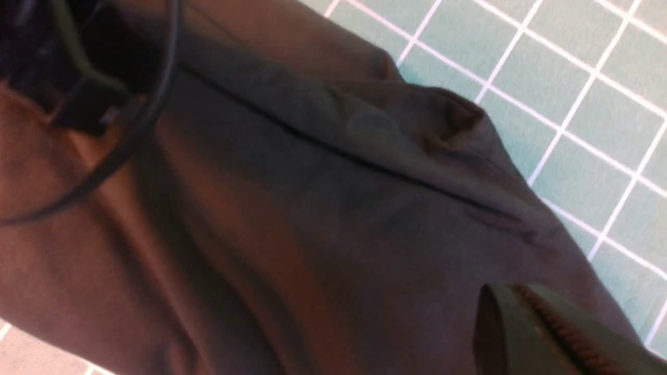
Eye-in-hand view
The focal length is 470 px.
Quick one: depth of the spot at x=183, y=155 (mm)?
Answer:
Roughly 248 millimeters.
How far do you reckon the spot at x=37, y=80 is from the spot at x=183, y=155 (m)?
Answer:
Roughly 0.081 meters.
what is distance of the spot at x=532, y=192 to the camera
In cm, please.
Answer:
Roughly 24.5 centimeters.
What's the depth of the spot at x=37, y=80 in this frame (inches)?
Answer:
Roughly 6.9 inches.
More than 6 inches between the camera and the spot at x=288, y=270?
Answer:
Yes.
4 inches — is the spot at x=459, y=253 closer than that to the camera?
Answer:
No.
